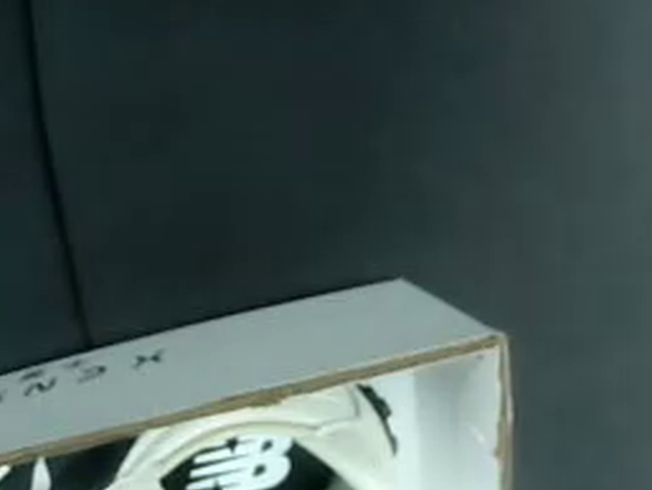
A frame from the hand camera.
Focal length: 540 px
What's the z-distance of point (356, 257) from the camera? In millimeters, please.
Depth: 283 mm.

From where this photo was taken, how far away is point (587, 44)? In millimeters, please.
Point (587, 44) sits about 301 mm away.

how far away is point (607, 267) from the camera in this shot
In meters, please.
Close to 0.324 m.

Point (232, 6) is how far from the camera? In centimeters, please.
25.2 cm.

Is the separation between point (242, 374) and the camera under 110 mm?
No

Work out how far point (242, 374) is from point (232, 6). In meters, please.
Close to 0.181 m.

